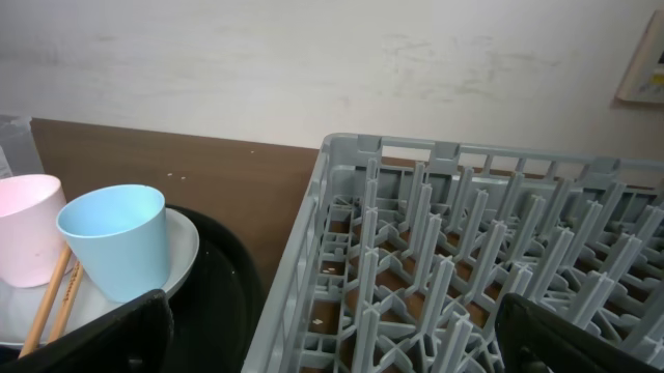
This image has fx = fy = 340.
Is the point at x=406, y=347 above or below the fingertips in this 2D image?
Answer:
below
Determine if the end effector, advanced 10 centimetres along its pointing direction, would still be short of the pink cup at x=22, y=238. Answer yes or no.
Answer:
yes
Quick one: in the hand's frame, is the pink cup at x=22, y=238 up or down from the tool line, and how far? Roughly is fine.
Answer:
8 centimetres down
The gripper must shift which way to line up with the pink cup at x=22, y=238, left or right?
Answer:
left
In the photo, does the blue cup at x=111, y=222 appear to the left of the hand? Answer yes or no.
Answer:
yes
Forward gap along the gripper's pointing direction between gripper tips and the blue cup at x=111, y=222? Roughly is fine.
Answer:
approximately 19 centimetres
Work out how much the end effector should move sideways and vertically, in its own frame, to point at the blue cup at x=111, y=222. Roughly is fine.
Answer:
20 centimetres left, then 9 centimetres down
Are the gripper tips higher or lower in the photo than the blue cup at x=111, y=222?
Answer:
lower
